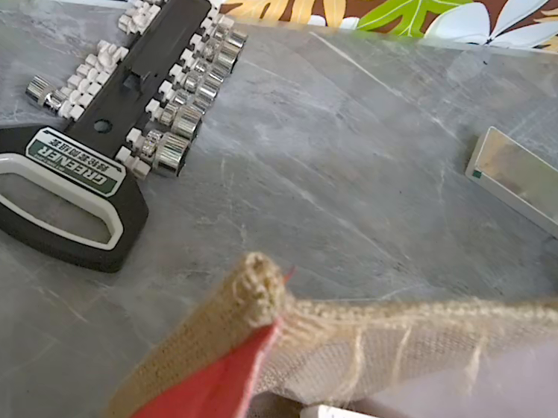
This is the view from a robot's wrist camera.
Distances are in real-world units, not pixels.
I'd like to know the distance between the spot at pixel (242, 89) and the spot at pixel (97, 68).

~14.2 cm

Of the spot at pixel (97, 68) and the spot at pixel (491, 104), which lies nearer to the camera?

the spot at pixel (97, 68)

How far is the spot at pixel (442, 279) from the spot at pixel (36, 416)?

~34.9 cm

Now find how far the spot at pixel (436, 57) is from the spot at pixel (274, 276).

~62.5 cm

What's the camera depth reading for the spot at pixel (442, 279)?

~47.3 cm

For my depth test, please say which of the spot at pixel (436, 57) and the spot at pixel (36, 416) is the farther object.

the spot at pixel (436, 57)

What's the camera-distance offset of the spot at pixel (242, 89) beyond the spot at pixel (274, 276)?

~38.8 cm

